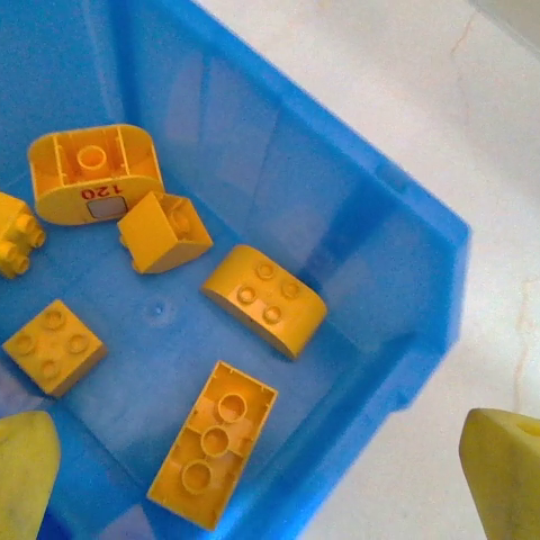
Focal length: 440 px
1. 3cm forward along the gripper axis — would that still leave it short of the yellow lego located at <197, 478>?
Yes.
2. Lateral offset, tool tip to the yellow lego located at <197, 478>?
Left 2.5cm.
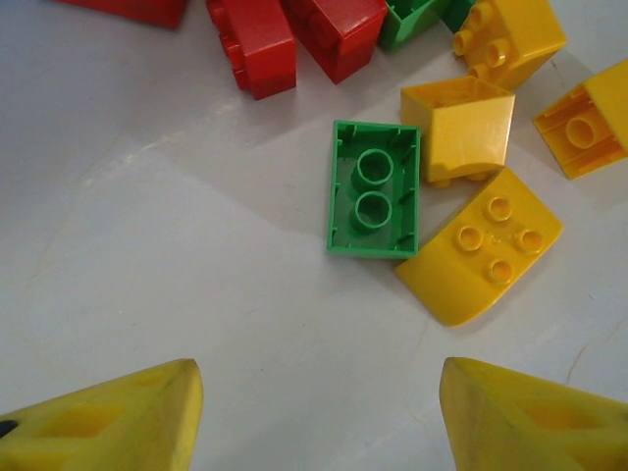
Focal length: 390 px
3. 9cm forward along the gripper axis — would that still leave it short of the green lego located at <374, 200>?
No.
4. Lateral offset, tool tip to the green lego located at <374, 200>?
Right 2.0cm.
